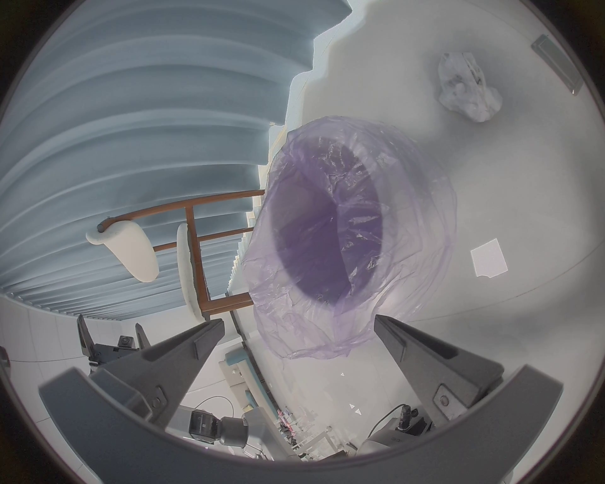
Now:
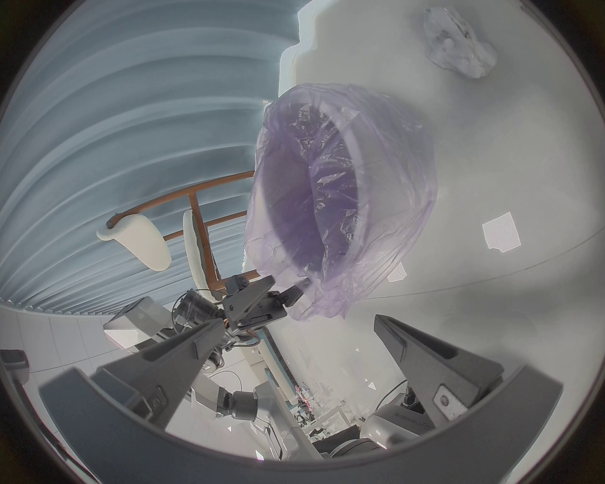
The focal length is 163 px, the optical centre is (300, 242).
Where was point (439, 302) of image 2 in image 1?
[433, 330]
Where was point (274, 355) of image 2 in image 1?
[256, 377]
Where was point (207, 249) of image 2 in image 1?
[198, 266]
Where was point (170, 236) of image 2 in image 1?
[160, 247]
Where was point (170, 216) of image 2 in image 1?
[162, 227]
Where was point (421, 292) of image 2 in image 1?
[416, 320]
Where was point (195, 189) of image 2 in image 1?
[193, 203]
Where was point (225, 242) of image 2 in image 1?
[214, 258]
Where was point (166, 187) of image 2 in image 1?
[162, 197]
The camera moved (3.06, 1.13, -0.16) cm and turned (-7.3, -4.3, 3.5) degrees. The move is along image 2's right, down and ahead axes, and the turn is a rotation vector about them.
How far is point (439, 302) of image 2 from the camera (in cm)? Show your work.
Match in image 1: (433, 330)
Lens distortion: too large to triangulate
Estimated depth ≈ 27.6 cm
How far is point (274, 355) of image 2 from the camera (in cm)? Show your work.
Match in image 1: (256, 377)
Lens distortion: too large to triangulate
Estimated depth ≈ 325.0 cm
